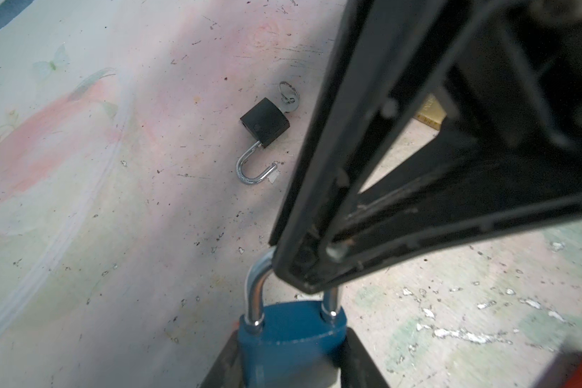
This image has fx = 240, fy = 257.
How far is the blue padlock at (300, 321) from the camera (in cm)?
8.6
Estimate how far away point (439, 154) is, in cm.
7.1
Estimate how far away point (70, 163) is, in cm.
22.4
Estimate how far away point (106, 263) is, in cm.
19.0
